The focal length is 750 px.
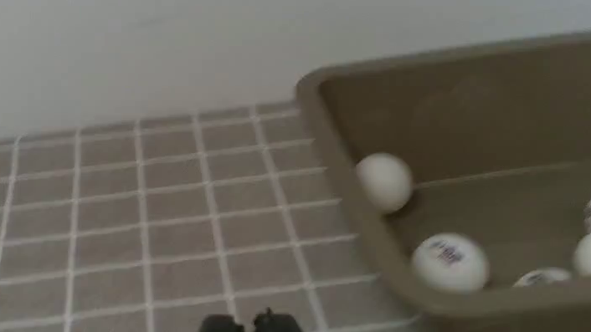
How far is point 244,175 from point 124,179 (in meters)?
0.09

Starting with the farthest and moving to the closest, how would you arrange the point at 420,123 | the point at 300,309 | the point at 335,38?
the point at 335,38, the point at 420,123, the point at 300,309

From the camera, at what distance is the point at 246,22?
596 millimetres

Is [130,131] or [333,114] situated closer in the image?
[333,114]

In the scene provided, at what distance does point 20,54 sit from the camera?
575 mm

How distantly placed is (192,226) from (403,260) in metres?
0.20

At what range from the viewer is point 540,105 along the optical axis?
1.728ft

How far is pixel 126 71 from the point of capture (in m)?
0.60

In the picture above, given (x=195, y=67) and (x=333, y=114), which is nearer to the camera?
(x=333, y=114)

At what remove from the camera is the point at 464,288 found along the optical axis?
0.42 m

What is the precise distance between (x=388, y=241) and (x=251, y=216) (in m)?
0.18

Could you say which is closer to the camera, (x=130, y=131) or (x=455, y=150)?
(x=455, y=150)

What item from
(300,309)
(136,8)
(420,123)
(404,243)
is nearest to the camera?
(300,309)

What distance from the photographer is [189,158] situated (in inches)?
22.25

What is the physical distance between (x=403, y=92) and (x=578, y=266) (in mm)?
151

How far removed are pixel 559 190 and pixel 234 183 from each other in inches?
8.56

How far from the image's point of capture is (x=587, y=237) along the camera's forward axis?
436 millimetres

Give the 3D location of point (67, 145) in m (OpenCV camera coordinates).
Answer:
(-0.180, -0.016, 0.585)

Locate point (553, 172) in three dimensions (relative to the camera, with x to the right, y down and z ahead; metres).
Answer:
(0.175, 0.005, 0.534)

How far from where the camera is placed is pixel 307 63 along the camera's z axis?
2.067 ft

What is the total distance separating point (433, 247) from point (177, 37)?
28.0 cm

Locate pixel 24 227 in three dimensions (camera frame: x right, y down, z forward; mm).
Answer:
(-184, 42, 500)

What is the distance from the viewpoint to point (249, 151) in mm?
572
